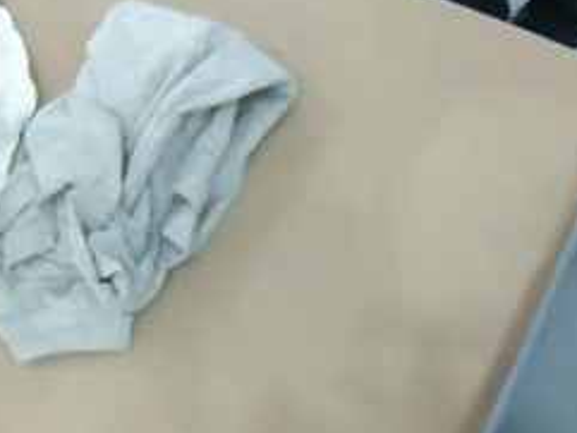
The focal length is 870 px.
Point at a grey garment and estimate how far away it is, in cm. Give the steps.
Location: (130, 168)
Edges: (3, 337), (227, 30)
Apparent span = √((227 - 3)² + (337 - 30)²) = 380 px
Physical span ≈ 26.3 cm
Depth = focal length · physical span / apparent span = 870 · 26.3 / 380 = 60.2 cm
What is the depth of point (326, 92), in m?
0.596
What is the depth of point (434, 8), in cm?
59.1
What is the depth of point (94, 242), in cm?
55.2
